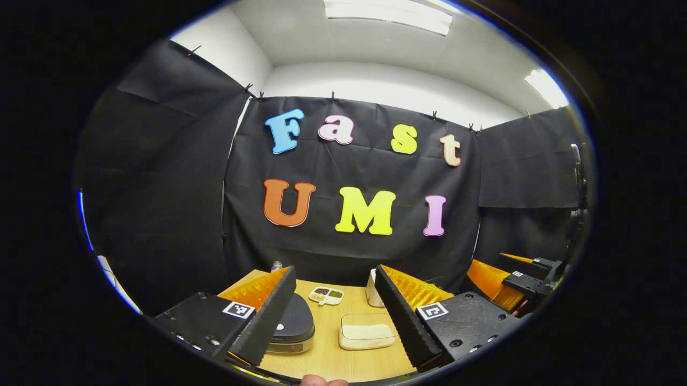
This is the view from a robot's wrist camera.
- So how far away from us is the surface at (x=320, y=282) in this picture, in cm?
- The camera is 86.8 cm from the surface at (x=320, y=282).
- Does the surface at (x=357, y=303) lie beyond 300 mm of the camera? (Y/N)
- Y.
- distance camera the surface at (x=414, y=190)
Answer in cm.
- I'd estimate 100.4 cm.
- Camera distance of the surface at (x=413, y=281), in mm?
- The surface at (x=413, y=281) sits about 107 mm away.
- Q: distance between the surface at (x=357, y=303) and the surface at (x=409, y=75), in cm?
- Best guess: 216.8 cm.
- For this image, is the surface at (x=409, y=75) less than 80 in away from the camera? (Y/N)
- Y.
